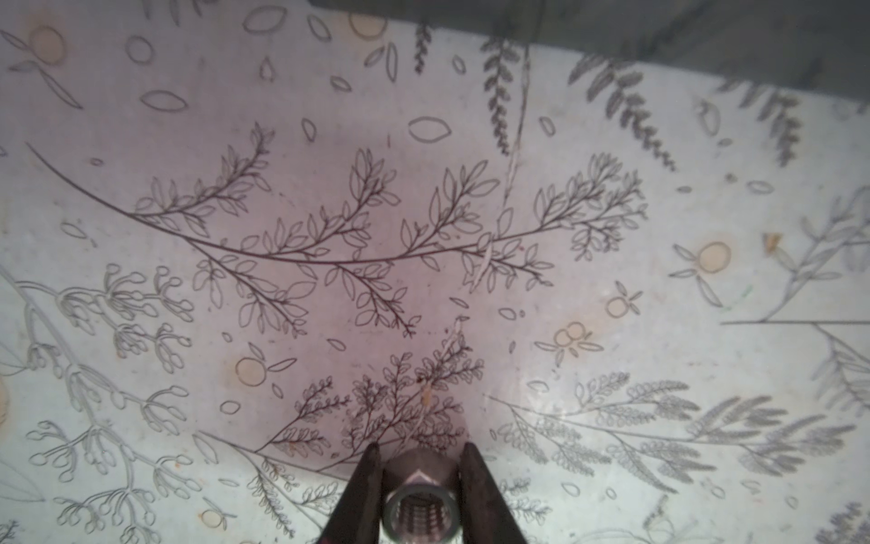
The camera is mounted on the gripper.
How much distance separates the camera from the nut near <421, 477> (m)?
0.087 metres.
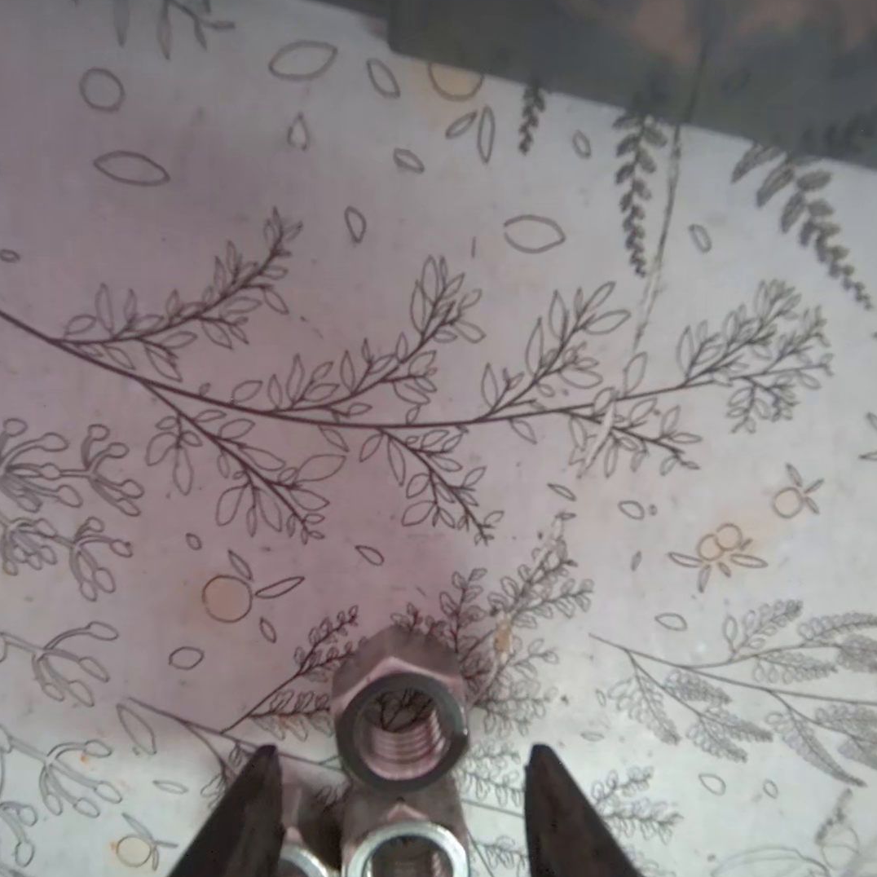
How much distance separates the camera from the silver nut near <306, 870> (m)?
0.100 metres.
